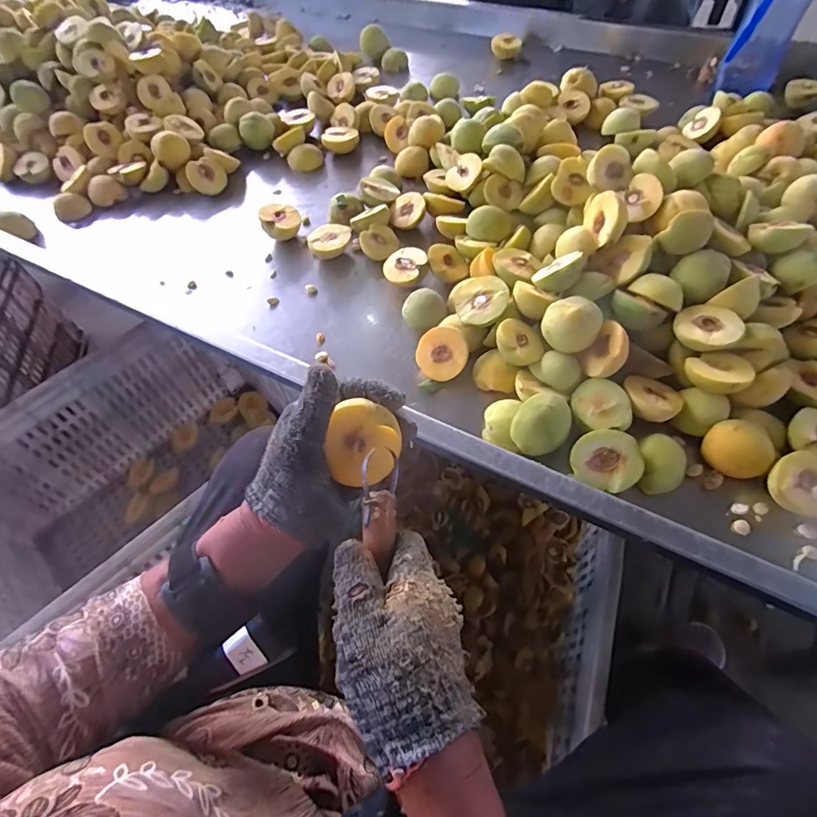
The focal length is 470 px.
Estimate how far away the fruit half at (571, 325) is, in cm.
51.6
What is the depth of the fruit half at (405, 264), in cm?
65.7
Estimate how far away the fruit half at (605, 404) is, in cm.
49.9
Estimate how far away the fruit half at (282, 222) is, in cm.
72.4
